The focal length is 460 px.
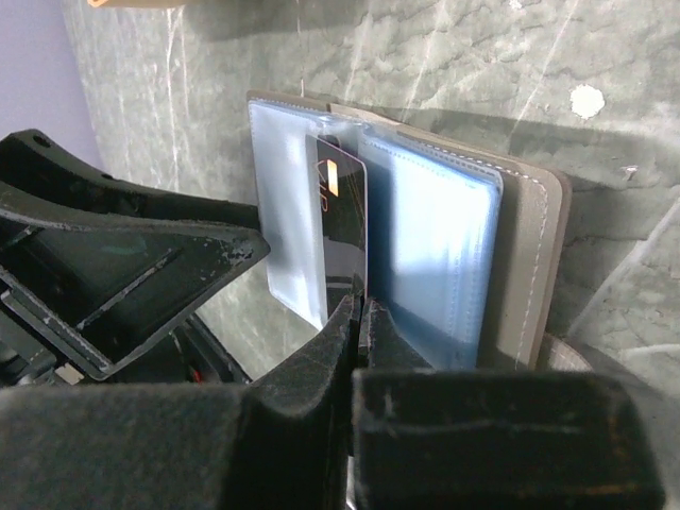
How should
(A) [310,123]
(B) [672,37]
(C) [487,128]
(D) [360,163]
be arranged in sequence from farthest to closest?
(A) [310,123], (D) [360,163], (C) [487,128], (B) [672,37]

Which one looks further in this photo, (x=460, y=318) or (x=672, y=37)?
(x=460, y=318)

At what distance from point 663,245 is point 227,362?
1.146 ft

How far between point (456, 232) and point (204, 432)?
89mm

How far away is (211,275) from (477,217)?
135mm

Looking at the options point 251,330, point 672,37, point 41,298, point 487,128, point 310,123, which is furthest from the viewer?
point 251,330

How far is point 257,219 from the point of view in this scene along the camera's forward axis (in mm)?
232

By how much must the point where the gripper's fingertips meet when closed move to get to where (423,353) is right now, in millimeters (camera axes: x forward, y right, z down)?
(-14, 16, 11)

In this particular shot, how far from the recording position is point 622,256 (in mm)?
96

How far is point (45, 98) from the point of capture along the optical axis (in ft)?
1.889

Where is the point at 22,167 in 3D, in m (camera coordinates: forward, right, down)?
(0.221, -0.142, -0.040)

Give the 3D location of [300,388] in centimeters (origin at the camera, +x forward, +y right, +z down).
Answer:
(8.1, -0.7, 2.3)

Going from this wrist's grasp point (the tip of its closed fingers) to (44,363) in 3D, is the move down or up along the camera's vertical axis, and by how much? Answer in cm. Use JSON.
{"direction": "down", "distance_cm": 2.6}

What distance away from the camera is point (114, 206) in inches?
8.99

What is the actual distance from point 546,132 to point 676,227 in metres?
0.035

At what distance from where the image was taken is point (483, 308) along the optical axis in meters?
0.115

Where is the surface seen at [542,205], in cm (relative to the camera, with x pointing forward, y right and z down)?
(9.7, 4.4, -1.1)

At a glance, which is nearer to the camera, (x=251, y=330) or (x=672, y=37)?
(x=672, y=37)

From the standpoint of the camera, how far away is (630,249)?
0.094m

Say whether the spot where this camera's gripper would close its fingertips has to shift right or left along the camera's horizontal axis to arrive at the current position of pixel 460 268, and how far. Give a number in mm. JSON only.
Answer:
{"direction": "right", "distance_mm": 22}

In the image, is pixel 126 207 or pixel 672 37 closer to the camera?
pixel 672 37

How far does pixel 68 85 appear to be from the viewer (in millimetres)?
583

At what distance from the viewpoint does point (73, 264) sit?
0.192 metres

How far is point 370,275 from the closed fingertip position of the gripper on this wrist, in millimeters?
11

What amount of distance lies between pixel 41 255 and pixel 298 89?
118 mm

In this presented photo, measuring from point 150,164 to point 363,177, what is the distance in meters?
0.333

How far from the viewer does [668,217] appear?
8.6 cm
